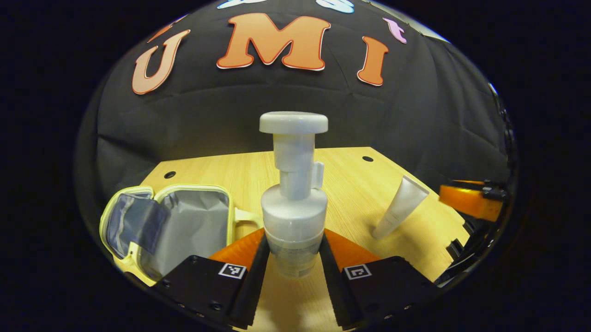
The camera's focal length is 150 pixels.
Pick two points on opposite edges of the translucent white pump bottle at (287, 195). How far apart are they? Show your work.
Real size ≈ 4.4 cm
Opposite edges: (262, 195), (325, 195)
Size in pixels = 325 − 262 = 63 px
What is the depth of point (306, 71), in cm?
42.5
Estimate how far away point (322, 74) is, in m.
0.44
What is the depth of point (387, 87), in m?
0.52
